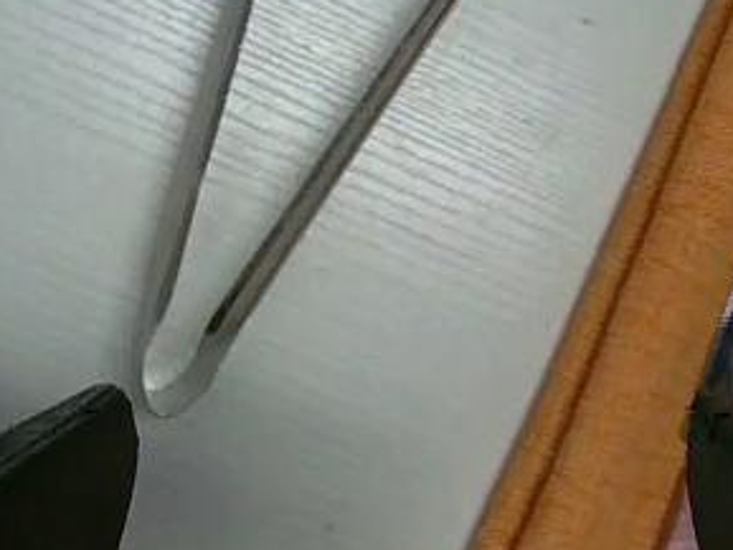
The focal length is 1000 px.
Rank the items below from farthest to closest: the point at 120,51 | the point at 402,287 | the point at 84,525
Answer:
the point at 402,287, the point at 120,51, the point at 84,525

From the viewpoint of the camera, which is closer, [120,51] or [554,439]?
[120,51]

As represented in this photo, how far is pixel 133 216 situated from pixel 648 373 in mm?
150

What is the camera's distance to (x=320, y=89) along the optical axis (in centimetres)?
26.6

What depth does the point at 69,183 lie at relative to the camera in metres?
0.25

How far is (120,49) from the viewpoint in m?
0.25

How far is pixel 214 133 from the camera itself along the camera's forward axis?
0.26 meters

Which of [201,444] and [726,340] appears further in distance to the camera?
[726,340]

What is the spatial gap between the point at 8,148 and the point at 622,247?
16.6 cm

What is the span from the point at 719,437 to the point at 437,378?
0.15 metres

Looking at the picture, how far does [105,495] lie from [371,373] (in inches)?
5.34

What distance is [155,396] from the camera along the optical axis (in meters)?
0.26

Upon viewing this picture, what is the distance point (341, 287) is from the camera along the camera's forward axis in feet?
0.88

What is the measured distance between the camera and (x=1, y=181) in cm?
24.7

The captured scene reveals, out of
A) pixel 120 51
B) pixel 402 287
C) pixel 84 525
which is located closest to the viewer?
pixel 84 525

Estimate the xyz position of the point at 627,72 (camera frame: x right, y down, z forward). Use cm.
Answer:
(7.7, -5.9, 28.8)

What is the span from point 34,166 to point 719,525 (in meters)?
0.19

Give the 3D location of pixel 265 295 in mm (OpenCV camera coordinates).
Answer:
(-26, 5, 264)

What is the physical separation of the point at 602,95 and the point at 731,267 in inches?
2.55

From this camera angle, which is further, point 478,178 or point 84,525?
point 478,178

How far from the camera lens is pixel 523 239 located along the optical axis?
0.28m

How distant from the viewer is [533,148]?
0.28m

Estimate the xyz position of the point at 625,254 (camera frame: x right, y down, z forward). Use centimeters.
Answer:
(7.5, -0.6, 28.4)
